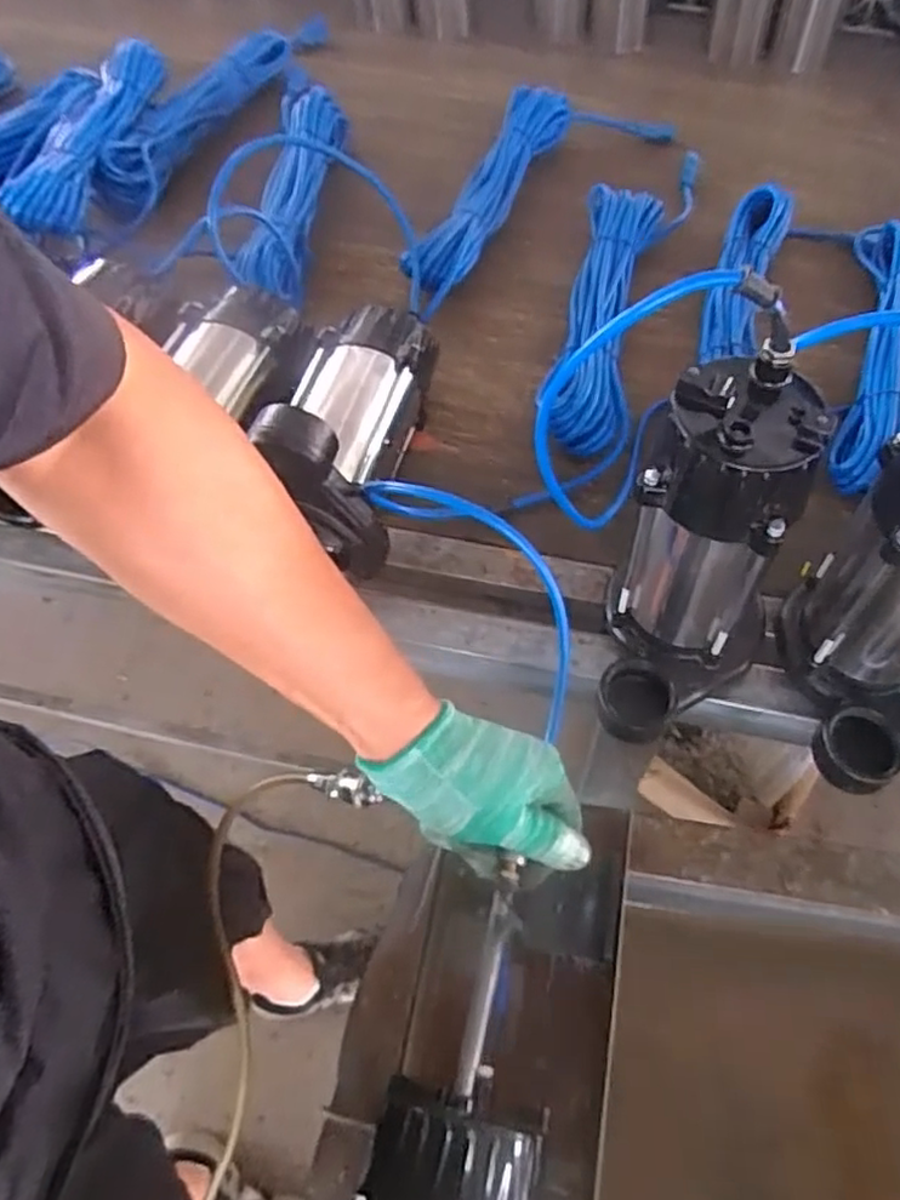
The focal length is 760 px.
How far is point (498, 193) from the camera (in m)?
0.808
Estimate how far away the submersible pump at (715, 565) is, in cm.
48.5
